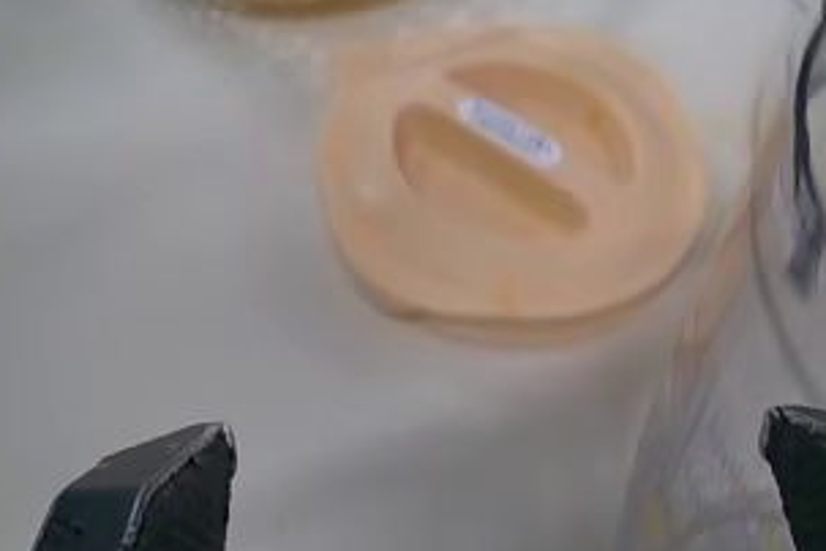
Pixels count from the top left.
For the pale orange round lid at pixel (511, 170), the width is 0.124 meters.
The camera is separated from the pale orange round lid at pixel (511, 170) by 0.337 meters.
